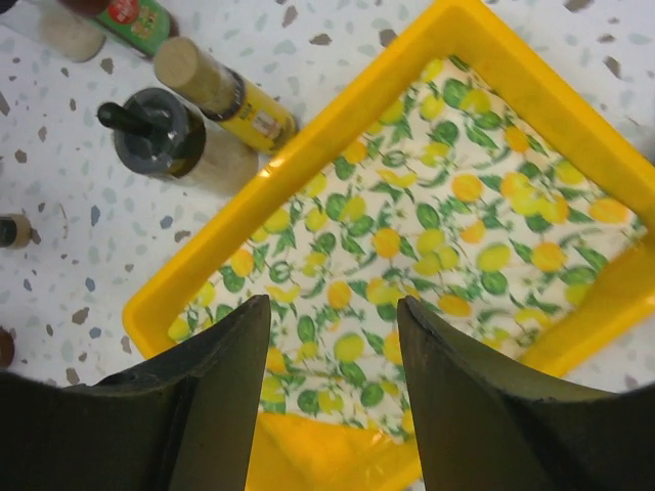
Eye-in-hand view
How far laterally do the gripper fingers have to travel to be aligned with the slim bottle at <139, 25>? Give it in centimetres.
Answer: 17.2 to the left
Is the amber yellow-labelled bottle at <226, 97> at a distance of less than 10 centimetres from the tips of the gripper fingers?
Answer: no
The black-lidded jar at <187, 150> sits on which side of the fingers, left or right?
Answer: left
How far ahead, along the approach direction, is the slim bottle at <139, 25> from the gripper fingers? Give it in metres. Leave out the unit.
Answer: 0.295
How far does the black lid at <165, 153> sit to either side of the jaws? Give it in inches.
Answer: 4.6 to the left
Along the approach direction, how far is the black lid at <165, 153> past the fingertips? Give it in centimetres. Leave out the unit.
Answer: 14.5
